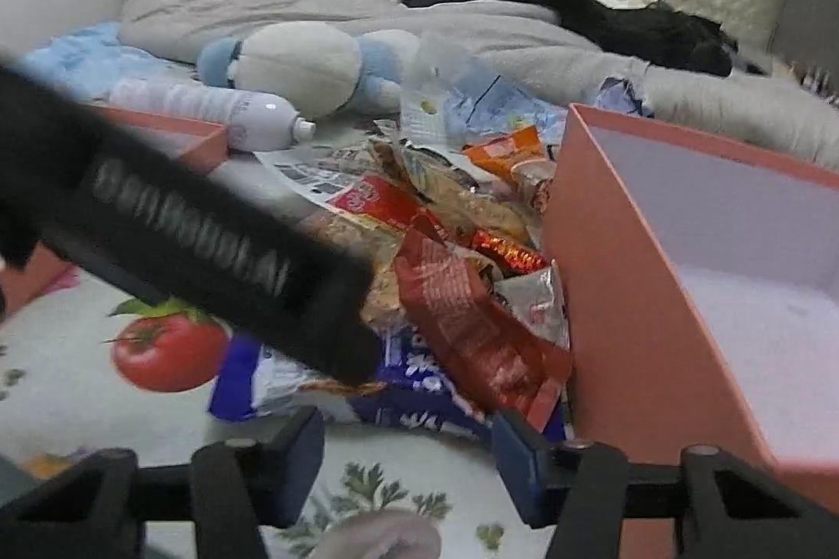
(1) Would the red foil packet seen at (495, 359) lead if the plush toy and the red foil packet seen at (495, 359) got reeled in toward the camera together?
A: no
B: yes
Solution: B: yes
(2) Consider two statements: the red foil packet seen at (495, 359) is to the right of the plush toy, and the red foil packet seen at (495, 359) is to the left of the plush toy. Which statement holds, the second claim or the first claim?
A: the first claim
B: the second claim
Solution: A: the first claim
(3) If the white bottle seen at (260, 120) and the red foil packet seen at (495, 359) were towed in a line straight toward the camera, would the red foil packet seen at (495, 359) be in front?
A: yes
B: no
Solution: A: yes
(4) Turning the picture a quarter turn clockwise, is the red foil packet seen at (495, 359) then above or below the white bottle seen at (260, 120)?
A: below
B: above
Solution: A: below
(5) If the robot collected items in top-down order as shown in the photo, which of the plush toy or the red foil packet seen at (495, 359) would be collected later?
A: the plush toy
B: the red foil packet
Solution: B: the red foil packet
